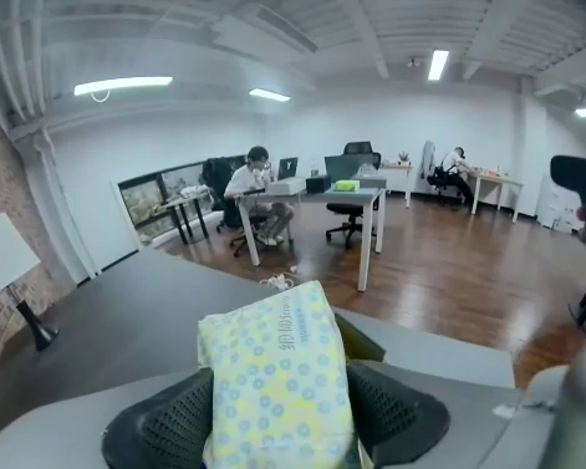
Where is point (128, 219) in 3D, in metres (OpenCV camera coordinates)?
(-2.941, -0.389, 2.713)

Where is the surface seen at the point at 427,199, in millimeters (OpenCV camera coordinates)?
(3107, -895, 3972)

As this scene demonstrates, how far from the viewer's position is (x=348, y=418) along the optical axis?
5.8cm

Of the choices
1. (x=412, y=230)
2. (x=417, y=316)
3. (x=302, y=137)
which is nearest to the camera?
(x=417, y=316)

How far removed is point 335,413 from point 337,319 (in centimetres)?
17.1

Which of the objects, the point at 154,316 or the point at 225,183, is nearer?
the point at 154,316

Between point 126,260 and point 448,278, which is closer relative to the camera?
point 126,260

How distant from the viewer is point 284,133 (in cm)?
486.4

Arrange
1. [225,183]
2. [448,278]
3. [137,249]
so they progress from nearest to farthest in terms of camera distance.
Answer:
1. [448,278]
2. [225,183]
3. [137,249]

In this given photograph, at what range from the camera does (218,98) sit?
3.69 m

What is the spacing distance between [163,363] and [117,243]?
3.71m

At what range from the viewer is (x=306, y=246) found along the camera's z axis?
7.547 ft

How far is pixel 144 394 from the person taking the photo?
1.76 inches

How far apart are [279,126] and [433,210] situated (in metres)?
4.16

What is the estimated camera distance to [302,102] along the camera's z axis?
171.22 inches

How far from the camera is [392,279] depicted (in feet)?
5.13

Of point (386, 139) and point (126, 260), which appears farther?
point (386, 139)

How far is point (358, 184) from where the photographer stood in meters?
1.24

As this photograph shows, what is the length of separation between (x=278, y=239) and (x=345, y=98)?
3.82 meters

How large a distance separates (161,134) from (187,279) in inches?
161.28

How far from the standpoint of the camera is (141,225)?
119.37 inches

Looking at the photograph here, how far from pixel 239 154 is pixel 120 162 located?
299.9 centimetres

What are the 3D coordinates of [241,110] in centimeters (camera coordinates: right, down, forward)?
(-130.8, -346.2, 470.6)
